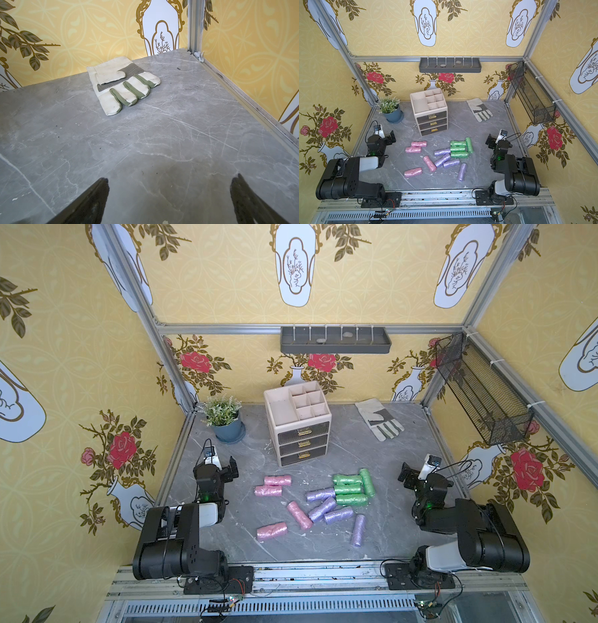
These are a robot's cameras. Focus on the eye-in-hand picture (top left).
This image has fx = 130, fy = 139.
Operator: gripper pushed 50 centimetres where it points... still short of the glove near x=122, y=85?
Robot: nope
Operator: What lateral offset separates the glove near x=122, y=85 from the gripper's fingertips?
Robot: left by 11.1 centimetres
